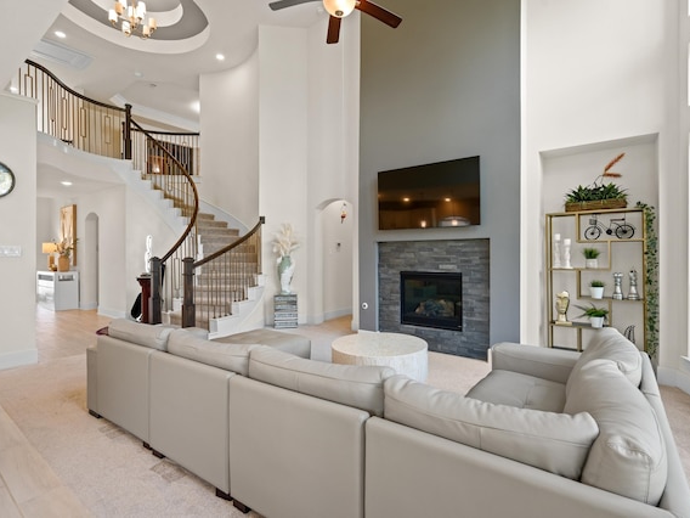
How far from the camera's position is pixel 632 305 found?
161 inches

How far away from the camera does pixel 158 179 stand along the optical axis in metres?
8.02

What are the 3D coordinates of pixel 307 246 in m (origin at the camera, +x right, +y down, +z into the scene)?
(-0.66, -0.23, 6.87)

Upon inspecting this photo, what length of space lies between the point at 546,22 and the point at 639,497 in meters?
5.04

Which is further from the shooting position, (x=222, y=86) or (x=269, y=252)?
(x=222, y=86)

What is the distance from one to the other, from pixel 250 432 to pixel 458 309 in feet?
12.1

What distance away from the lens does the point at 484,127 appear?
184 inches

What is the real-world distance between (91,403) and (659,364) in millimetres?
5173

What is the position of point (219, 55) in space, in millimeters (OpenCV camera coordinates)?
(-2468, -4010, 7598)

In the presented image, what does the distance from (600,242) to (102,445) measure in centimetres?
490

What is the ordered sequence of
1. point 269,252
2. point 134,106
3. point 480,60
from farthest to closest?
1. point 134,106
2. point 269,252
3. point 480,60

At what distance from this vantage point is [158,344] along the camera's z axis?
2.46 meters

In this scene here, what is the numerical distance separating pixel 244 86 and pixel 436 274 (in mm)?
5505

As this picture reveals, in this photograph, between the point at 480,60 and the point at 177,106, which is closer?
the point at 480,60

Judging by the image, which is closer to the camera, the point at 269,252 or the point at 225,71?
the point at 269,252

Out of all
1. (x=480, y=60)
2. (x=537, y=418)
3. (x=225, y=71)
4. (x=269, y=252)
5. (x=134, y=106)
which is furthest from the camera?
(x=134, y=106)

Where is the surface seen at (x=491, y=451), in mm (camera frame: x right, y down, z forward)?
(454, 596, 1162)

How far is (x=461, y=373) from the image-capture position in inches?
160

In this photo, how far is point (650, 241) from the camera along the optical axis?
3.82 meters

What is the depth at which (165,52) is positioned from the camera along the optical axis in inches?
298

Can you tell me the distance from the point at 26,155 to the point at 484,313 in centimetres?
573

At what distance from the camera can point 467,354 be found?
478cm

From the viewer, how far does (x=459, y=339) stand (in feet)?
15.9
